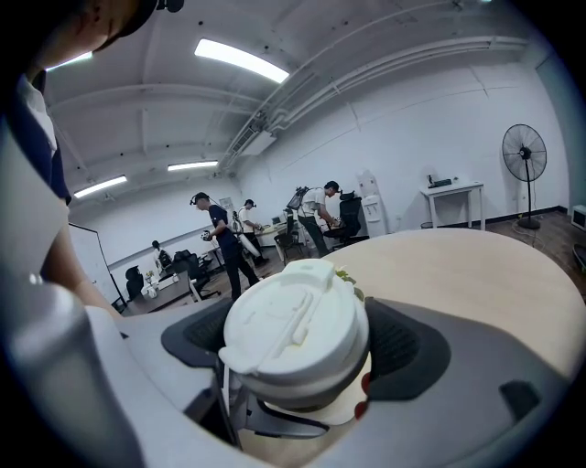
Operator: distance camera the surface at (199, 143)
(Unit: meters)
Robot: It's roughly 2.53 m from the lens.
Operator: Checking: how far is the lid seen at (293, 329) from my camera right now? (Unit: meters)
Robot: 0.06 m.
Operator: Looking at this photo, what's the depth of the surface at (379, 310)? (Unit: meters)
Robot: The camera is 0.06 m from the surface at (379, 310).
Operator: Tell me the distance between the camera and the surface at (191, 249). (Unit: meters)
Robot: I'd estimate 3.36 m.
